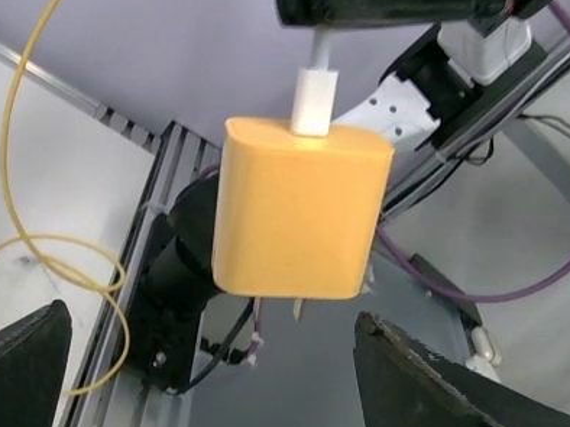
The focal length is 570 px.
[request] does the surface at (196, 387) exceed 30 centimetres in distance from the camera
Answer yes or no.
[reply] yes
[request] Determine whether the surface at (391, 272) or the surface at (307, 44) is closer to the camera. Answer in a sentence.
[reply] In this photo, of the surface at (391, 272) and the surface at (307, 44), the one closer to the camera is the surface at (307, 44).
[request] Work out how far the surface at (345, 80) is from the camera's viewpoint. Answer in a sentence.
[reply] The surface at (345, 80) lies at roughly 71.0 centimetres from the camera.
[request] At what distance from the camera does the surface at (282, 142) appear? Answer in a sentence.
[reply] The z-distance from the camera to the surface at (282, 142) is 13.4 centimetres.
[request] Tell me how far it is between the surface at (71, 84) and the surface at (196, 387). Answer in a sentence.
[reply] The distance from the surface at (71, 84) to the surface at (196, 387) is 43.4 centimetres.
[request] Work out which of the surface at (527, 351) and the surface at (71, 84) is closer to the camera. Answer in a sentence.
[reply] For the surface at (527, 351) versus the surface at (71, 84), closer to the camera is the surface at (71, 84).
